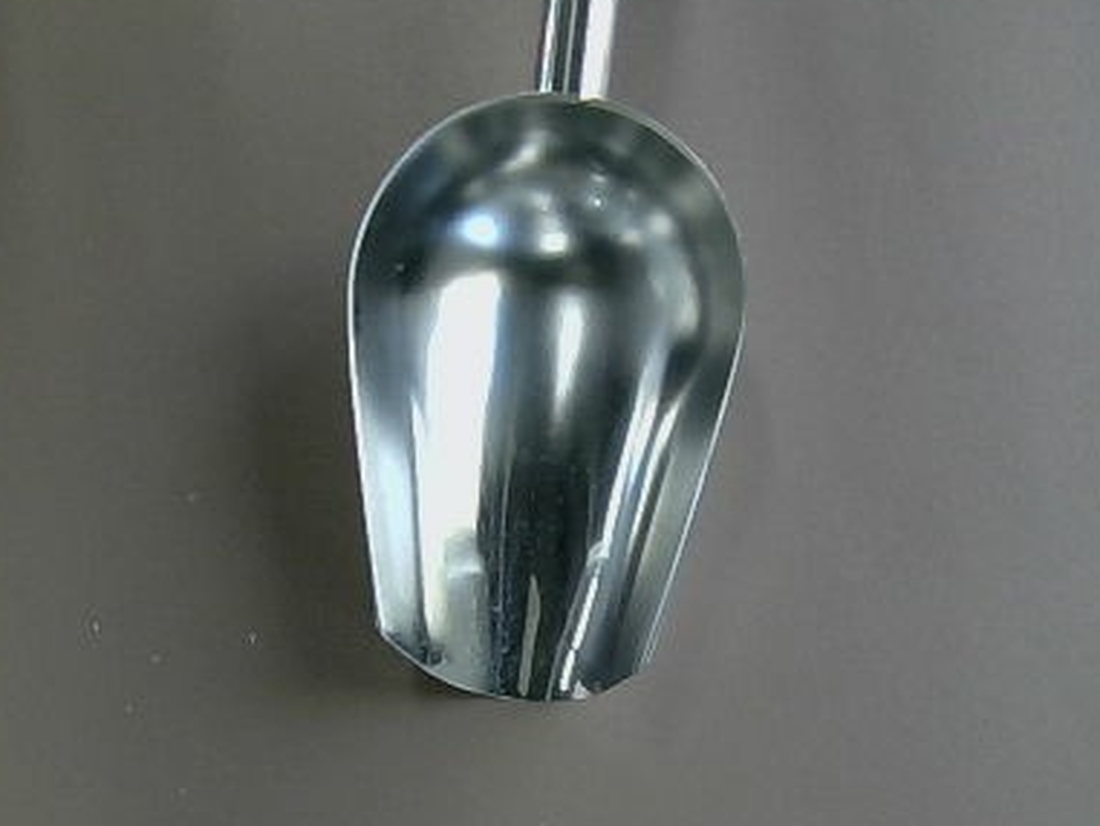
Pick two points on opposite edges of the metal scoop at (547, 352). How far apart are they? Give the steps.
Actual size ≈ 16.8 cm
Edges: (547, 12), (547, 697)
Size in the image = 697 - 12 = 685 px
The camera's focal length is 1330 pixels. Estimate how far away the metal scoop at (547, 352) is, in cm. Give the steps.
Depth = focal length × actual size / size in the image = 1330 × 16.8 / 685 = 32.6 cm
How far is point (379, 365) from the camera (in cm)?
33.1
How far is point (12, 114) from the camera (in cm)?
37.9
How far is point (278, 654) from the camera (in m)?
0.360
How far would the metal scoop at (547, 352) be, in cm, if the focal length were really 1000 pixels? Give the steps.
Depth = focal length × actual size / size in the image = 1000 × 16.8 / 685 = 24.5 cm
